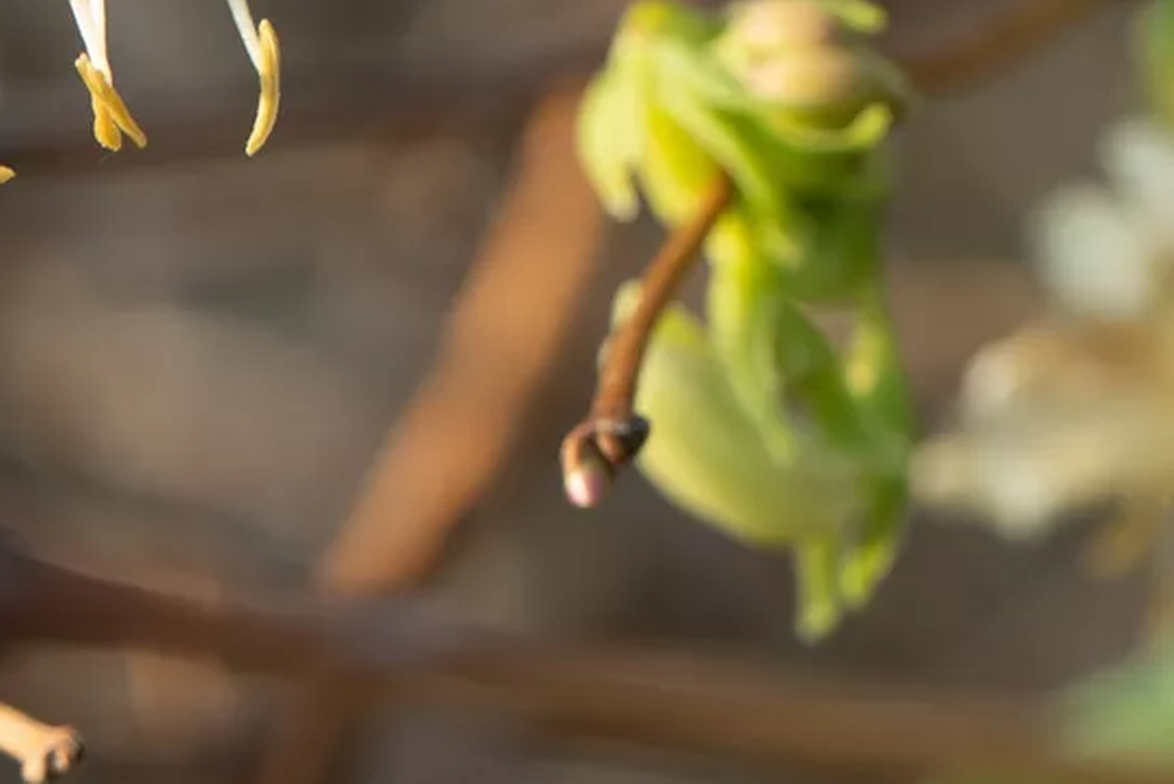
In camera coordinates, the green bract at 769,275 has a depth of 13.6 centimeters.
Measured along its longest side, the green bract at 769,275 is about 1.6 centimeters.
